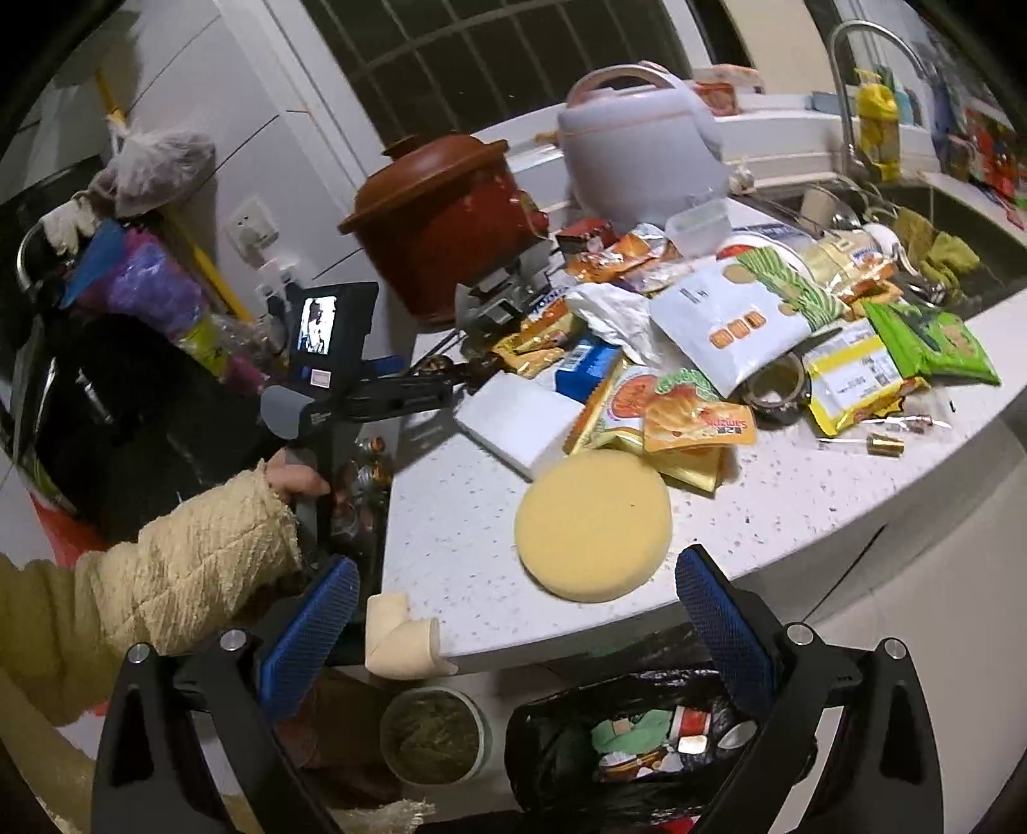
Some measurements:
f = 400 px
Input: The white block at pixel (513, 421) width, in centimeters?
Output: 6.1 cm
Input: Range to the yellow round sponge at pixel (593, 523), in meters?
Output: 0.203 m
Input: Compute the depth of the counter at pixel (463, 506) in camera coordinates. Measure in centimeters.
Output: 27.5 cm
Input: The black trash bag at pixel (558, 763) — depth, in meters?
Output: 0.500 m
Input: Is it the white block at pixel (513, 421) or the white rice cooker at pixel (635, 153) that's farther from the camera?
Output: The white rice cooker
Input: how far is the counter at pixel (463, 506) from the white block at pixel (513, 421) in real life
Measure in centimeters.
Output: 7.0 cm
